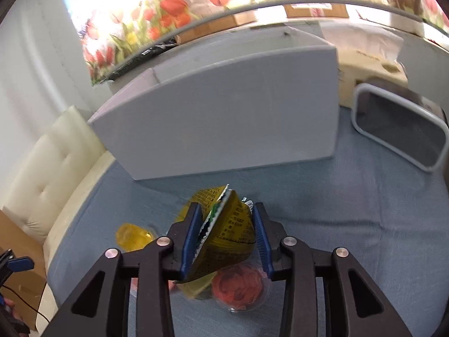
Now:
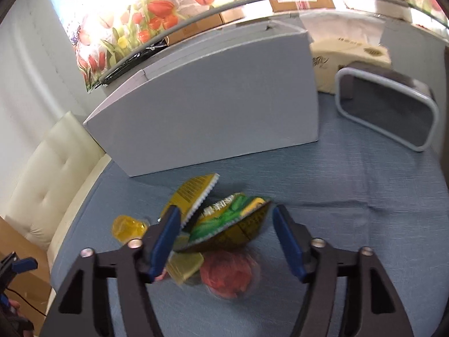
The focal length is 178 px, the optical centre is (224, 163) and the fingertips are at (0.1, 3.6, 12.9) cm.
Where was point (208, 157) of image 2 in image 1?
[217, 166]
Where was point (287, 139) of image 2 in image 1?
[301, 153]
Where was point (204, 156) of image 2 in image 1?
[213, 165]
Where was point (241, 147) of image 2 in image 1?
[254, 158]
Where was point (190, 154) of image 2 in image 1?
[200, 162]
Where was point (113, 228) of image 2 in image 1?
[117, 236]
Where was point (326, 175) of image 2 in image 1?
[340, 192]
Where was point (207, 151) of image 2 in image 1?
[218, 160]
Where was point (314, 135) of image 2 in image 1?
[330, 151]
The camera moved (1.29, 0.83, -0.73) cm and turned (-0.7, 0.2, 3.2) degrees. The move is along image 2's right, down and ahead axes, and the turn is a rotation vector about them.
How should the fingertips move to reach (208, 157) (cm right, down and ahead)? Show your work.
Match in image 1: (217, 166)
Lens distortion: too large to triangulate
Estimated depth: about 20.6 cm
Right of the camera = (x - centre x) * depth / focal length = (208 - 224) * 20.6 / 178 = -1.9 cm
Down from the camera = (y - centre y) * depth / focal length = (157 - 163) * 20.6 / 178 = -0.7 cm
From the fingertips = (right, down, depth) - fingertips = (-1.9, -0.7, 20.6) - (0.1, 3.6, 12.9) = (-2.0, -4.3, 7.7) cm
Between the fingers? no
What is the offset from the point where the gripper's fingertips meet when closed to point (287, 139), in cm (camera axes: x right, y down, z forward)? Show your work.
Match in image 1: (301, 153)
Lens distortion: too large to triangulate
Estimated depth: about 17.6 cm
Right of the camera: about 6.5 cm
Down from the camera: about -2.5 cm
From the fingertips = (right, down, depth) - fingertips = (6.5, -2.5, 17.6) - (0.1, 3.6, 12.9) = (6.4, -6.1, 4.7) cm
Between the fingers? no
